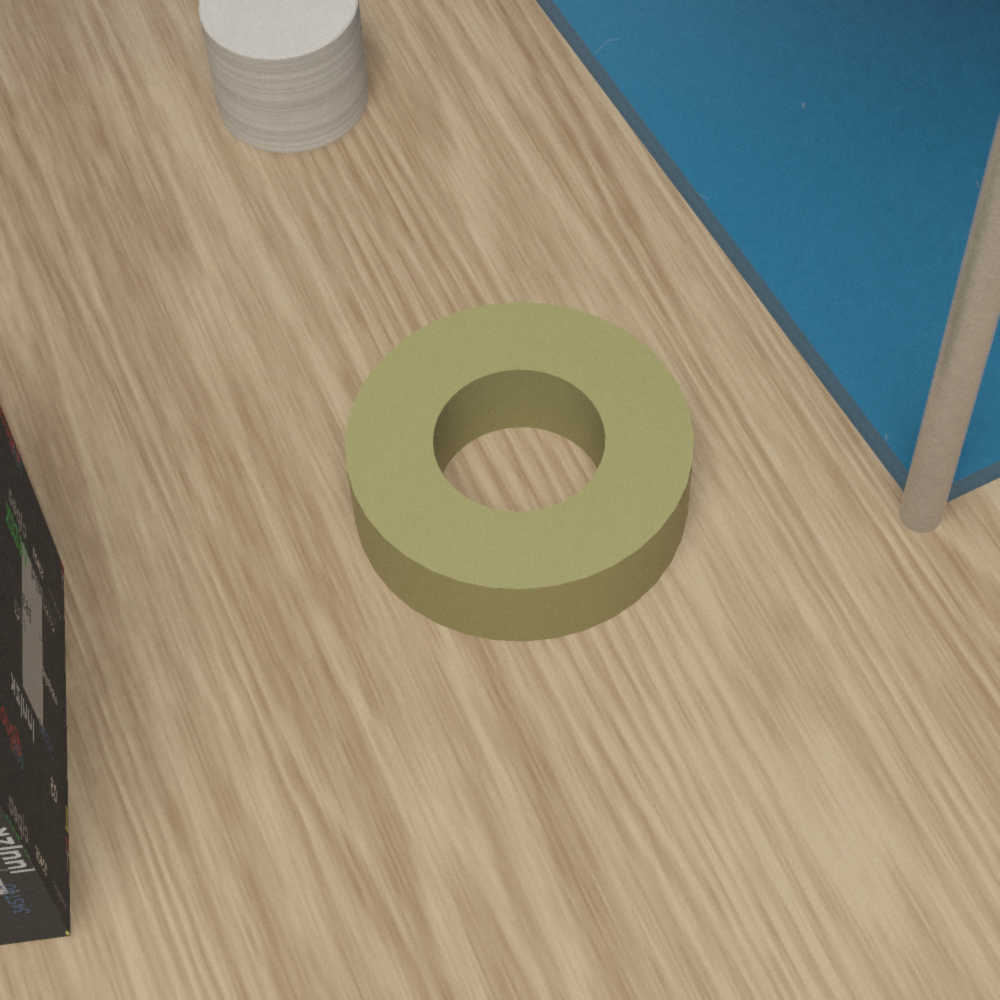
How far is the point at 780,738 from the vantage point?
1.213 ft

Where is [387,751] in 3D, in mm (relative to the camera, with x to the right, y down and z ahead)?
(-20, 45, 370)

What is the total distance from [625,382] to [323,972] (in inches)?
4.81

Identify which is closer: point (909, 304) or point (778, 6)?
point (909, 304)

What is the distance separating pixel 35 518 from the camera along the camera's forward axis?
1.208ft

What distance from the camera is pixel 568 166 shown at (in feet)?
1.461

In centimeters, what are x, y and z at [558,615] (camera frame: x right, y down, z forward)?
(1.1, 2.1, 37.5)

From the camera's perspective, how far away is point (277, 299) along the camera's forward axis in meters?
0.427

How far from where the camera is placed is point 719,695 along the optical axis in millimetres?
375

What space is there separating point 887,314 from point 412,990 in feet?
0.539

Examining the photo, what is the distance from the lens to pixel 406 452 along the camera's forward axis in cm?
38.2

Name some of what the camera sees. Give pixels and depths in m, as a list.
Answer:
- cylinder [286,70]: 0.428 m

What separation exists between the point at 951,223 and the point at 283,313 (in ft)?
0.454

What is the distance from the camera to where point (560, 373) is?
39.1 cm

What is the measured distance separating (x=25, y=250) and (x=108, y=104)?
44mm

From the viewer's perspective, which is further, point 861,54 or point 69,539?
point 861,54

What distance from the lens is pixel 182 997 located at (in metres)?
0.346

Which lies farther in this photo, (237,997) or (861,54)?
(861,54)
